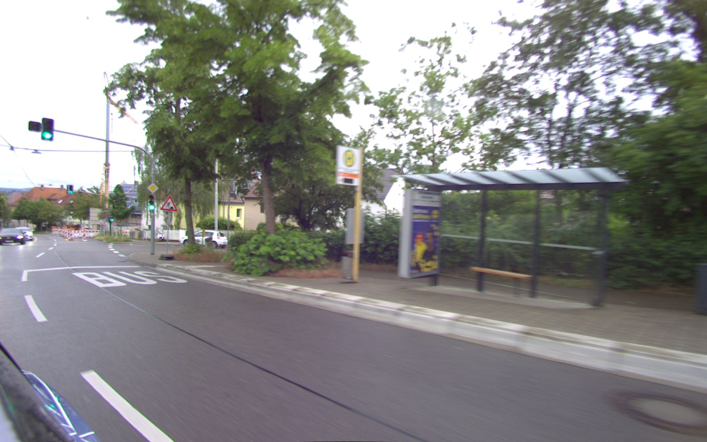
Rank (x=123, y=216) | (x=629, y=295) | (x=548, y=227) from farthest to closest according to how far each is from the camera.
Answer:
1. (x=123, y=216)
2. (x=548, y=227)
3. (x=629, y=295)

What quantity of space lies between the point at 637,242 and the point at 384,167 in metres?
9.25

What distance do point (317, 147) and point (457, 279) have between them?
6.44 metres

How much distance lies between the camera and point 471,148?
54.4 feet

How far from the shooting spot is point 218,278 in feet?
35.0

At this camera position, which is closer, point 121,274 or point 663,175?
point 663,175

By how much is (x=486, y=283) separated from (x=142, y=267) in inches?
527

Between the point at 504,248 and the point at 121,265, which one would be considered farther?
the point at 121,265

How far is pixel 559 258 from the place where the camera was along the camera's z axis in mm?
10960

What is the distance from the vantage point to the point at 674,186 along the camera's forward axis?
8.21m

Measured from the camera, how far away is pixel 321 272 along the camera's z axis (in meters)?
11.4

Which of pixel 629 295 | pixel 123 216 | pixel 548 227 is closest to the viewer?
pixel 629 295

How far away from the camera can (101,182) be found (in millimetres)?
57613

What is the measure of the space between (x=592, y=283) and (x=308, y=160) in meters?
8.77

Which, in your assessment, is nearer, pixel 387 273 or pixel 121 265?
pixel 387 273

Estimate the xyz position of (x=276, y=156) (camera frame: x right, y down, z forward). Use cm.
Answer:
(-236, -203, 1214)

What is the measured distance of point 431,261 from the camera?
29.7 feet

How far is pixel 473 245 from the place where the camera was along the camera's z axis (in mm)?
11283

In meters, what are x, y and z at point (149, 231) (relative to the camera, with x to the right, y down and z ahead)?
(-24.10, 1.33, 44.52)

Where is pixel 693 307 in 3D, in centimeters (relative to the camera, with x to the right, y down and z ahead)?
(633, 156, 673)

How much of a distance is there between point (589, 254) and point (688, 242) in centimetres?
283

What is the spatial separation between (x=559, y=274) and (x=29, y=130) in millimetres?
22088

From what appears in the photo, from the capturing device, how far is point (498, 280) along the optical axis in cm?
1033
